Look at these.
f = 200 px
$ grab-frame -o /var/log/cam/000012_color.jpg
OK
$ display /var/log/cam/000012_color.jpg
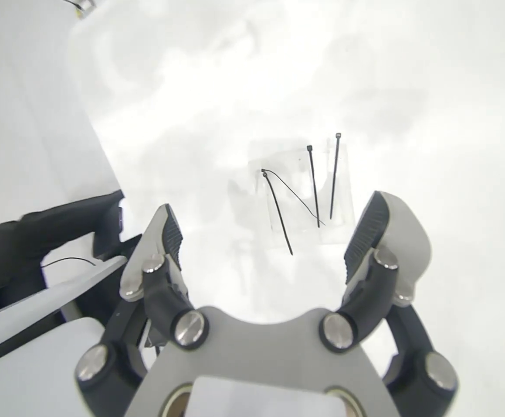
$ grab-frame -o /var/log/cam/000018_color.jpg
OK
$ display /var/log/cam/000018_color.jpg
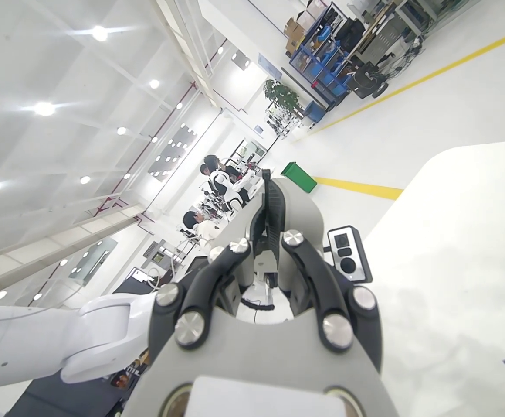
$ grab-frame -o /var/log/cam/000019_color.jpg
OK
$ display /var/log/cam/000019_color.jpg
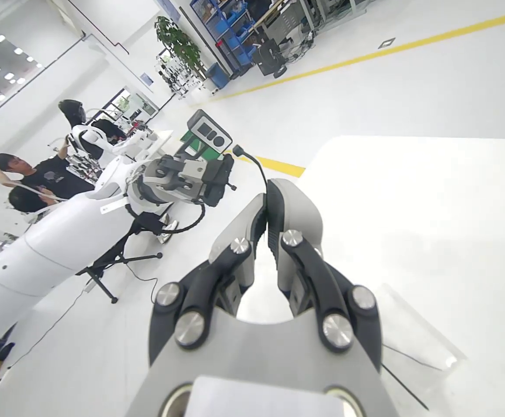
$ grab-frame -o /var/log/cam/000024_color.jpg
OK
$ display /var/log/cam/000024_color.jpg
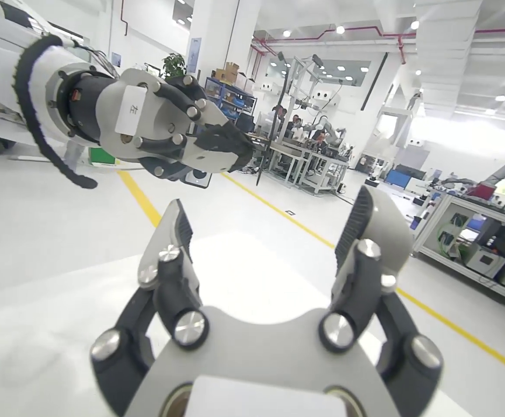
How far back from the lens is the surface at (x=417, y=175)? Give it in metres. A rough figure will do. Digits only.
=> 5.42
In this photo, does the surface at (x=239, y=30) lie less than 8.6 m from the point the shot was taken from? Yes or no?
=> yes
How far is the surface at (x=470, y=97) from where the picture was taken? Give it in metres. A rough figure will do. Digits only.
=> 4.73
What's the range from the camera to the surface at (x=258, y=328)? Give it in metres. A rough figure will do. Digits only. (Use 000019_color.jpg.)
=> 0.06
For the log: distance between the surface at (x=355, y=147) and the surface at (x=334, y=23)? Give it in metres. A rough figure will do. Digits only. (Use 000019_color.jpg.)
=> 3.80
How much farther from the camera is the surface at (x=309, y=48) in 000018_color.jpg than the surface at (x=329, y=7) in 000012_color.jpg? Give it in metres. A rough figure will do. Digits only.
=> 3.85
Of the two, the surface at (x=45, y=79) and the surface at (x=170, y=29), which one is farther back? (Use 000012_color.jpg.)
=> surface at (x=45, y=79)
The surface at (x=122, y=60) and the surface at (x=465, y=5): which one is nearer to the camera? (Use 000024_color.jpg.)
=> surface at (x=465, y=5)
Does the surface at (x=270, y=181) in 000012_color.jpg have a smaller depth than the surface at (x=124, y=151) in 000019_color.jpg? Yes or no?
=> yes
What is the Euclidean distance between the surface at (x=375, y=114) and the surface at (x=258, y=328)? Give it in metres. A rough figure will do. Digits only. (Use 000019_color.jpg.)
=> 1.80
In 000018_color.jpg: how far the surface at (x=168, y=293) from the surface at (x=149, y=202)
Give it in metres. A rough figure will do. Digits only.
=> 7.67
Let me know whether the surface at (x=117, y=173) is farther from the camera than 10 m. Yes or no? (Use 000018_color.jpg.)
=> no
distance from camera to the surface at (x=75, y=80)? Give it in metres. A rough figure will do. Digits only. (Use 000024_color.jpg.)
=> 0.16
